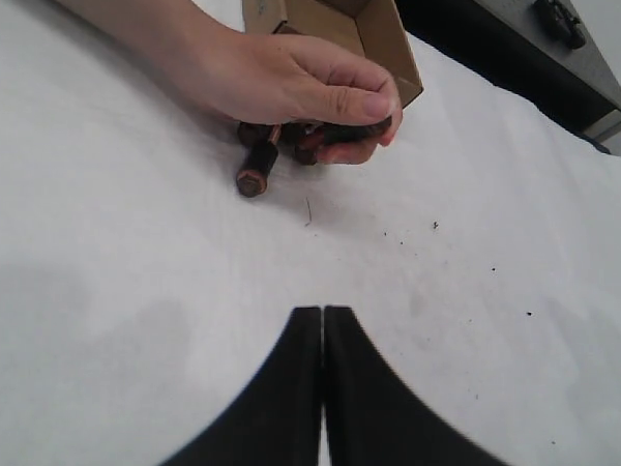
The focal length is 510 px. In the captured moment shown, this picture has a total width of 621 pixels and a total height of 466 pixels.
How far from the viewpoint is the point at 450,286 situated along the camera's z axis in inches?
16.32

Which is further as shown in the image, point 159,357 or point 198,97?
point 198,97

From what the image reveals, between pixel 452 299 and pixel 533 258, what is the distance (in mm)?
167

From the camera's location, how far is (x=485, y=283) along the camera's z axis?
0.449 m

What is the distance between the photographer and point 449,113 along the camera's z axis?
0.574 m

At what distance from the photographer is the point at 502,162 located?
0.597 m

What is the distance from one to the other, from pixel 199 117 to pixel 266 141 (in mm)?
47

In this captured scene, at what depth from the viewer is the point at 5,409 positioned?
0.661 ft

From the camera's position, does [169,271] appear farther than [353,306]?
No

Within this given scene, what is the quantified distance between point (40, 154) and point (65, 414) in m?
0.126

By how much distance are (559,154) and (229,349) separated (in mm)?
627

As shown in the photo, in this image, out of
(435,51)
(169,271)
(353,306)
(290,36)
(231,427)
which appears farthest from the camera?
(435,51)

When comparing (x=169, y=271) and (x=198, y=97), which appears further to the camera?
(x=198, y=97)

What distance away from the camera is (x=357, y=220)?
38.4cm

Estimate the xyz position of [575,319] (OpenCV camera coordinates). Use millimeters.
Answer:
(263, 85, 514)

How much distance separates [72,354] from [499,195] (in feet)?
1.487

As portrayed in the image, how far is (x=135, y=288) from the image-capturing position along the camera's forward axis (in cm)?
25.5

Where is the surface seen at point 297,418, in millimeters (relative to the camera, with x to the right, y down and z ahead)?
(-2, 26, 74)

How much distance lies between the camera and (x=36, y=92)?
0.273m

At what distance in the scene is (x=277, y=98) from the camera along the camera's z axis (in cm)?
28.3

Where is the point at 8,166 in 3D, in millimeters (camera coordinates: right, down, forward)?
(-143, -32, 246)

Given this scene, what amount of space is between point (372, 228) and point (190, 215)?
0.149 meters

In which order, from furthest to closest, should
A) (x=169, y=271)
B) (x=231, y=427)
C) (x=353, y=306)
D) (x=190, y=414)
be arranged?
(x=353, y=306) > (x=169, y=271) > (x=190, y=414) > (x=231, y=427)
